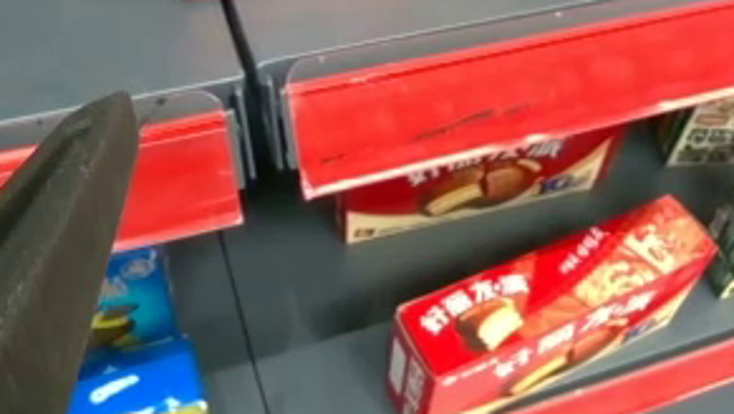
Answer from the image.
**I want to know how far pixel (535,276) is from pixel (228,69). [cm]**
34.8

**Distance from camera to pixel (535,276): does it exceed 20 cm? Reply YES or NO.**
YES

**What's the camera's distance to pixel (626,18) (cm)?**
28.0

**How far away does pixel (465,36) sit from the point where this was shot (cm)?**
27.3

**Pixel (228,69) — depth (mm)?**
258

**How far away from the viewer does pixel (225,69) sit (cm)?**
25.8

